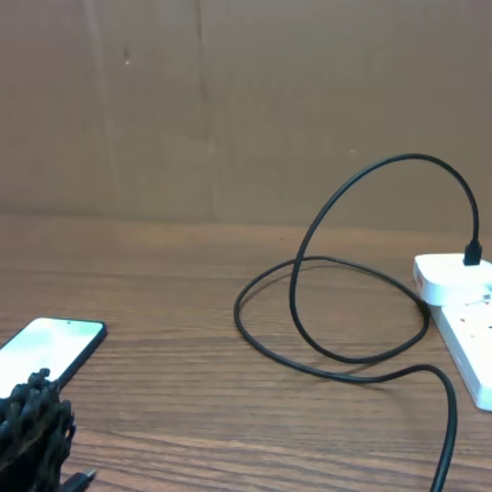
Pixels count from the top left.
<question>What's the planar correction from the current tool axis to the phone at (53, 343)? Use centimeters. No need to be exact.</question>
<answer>21 cm left; 17 cm down</answer>
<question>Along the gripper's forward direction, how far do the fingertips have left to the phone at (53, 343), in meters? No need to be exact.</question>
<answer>0.24 m</answer>
